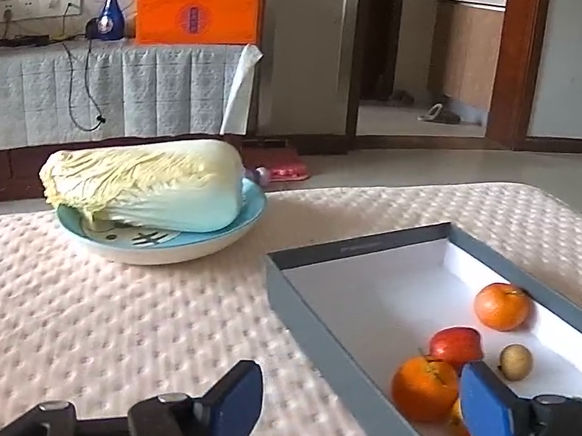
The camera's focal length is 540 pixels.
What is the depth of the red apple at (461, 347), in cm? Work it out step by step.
Physical span ≈ 3.5 cm
Edges: (428, 347), (482, 347)
Span in the image = 482 − 428 = 54 px
Depth = focal length × physical span / span in the image = 540 × 3.5 / 54 = 35.0 cm
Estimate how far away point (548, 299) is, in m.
0.386
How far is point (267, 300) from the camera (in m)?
0.408
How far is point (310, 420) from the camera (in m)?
0.304
